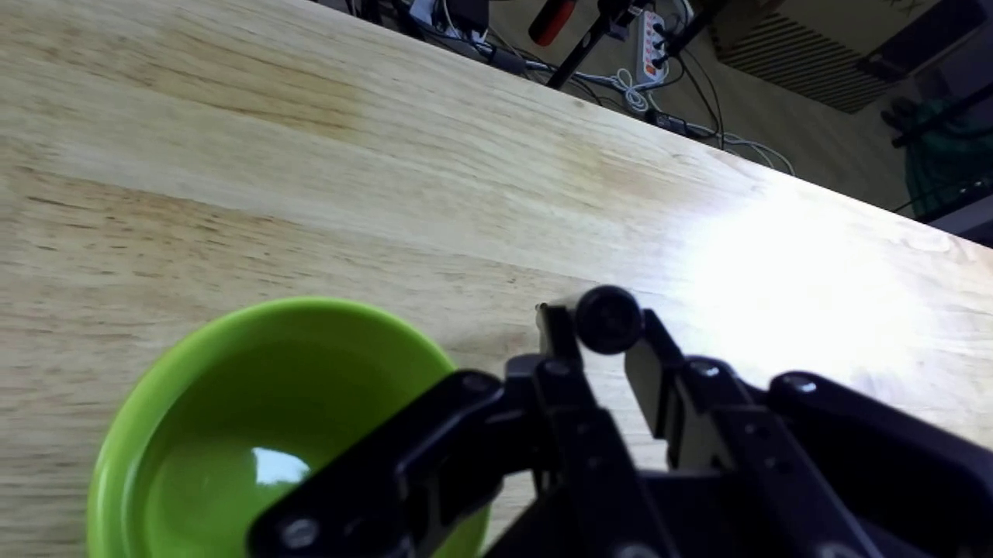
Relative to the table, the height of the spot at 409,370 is 82 millimeters.
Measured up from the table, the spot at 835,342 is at 0 millimeters.
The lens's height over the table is 232 millimeters.
